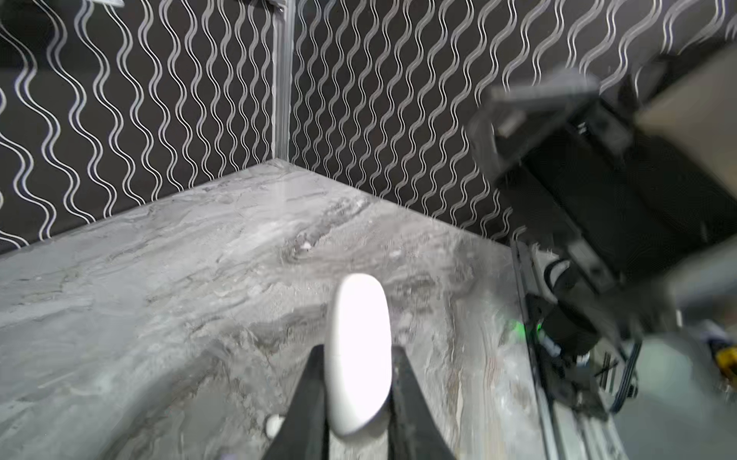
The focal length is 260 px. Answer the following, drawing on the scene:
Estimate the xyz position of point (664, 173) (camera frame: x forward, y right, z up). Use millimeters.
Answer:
(117, 137, 18)

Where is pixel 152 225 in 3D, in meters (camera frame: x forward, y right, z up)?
(0.455, -0.370, -0.019)

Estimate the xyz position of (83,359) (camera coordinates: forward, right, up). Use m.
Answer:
(0.270, -0.292, -0.143)

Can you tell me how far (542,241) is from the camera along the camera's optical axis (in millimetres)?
151

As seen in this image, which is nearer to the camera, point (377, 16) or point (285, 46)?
point (377, 16)

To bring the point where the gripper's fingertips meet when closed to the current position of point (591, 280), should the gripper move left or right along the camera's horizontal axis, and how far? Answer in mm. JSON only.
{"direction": "right", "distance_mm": 127}

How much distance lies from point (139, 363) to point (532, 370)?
1.619 feet

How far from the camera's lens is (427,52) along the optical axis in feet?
1.933

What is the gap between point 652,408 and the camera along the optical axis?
0.353 meters

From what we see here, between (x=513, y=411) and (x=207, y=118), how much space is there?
0.759 m

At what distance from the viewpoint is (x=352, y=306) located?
0.081 meters

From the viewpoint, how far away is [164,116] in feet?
1.707

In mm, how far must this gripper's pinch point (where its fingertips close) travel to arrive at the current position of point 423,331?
325

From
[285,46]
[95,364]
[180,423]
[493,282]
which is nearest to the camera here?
[180,423]

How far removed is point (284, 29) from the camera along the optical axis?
0.701 m

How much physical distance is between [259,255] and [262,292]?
80 millimetres

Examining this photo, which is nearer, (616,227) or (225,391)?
(616,227)

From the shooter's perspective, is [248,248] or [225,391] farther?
[248,248]

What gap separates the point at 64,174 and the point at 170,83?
0.756 ft

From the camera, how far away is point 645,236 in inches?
4.91

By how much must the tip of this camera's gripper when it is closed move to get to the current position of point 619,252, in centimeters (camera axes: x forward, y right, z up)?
(3.8, 13.3, 3.3)

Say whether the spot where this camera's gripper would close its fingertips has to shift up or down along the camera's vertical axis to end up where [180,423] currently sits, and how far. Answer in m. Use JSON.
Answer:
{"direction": "down", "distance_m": 0.134}

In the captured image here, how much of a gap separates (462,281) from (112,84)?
0.697 metres

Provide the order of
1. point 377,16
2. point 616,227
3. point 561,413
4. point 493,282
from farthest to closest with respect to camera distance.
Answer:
point 377,16, point 493,282, point 561,413, point 616,227

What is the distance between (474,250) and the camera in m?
0.595

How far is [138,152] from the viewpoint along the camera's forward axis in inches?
19.55

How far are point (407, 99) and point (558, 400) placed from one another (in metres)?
0.601
